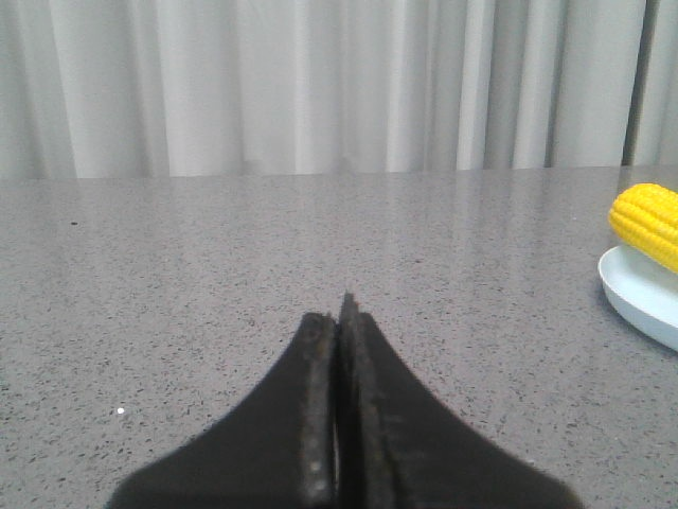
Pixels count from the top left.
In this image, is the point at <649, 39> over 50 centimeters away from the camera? yes
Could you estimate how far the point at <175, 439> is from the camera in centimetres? 24.0 centimeters
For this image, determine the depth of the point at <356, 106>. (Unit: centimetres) 74.2 centimeters
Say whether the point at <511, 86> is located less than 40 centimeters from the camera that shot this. no
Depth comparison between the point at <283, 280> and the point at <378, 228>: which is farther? the point at <378, 228>
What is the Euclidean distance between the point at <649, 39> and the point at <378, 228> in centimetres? 51.4 centimeters
